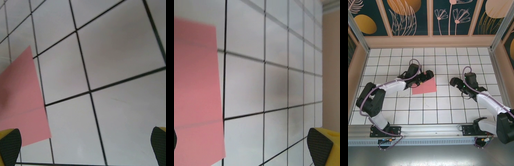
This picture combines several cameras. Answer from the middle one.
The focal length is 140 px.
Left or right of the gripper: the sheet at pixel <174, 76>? left
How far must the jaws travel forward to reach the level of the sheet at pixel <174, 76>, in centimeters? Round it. 7
